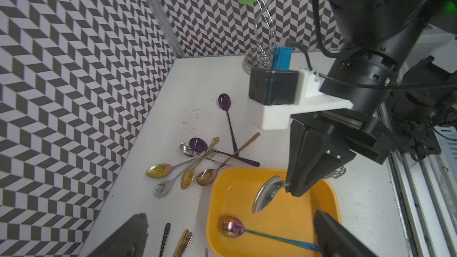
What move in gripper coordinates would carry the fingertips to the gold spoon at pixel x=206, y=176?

Left 3.1 cm / down 25.0 cm / forward 27.8 cm.

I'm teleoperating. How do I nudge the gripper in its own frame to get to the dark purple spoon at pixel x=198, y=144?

Left 5.9 cm / down 21.1 cm / forward 35.4 cm.

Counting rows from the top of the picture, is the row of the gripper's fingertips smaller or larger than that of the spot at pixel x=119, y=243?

Smaller.

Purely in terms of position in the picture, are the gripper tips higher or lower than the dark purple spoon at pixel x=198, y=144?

Lower.

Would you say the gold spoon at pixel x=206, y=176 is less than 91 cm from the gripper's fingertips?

Yes.

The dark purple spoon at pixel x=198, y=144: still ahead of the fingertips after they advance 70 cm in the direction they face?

No.

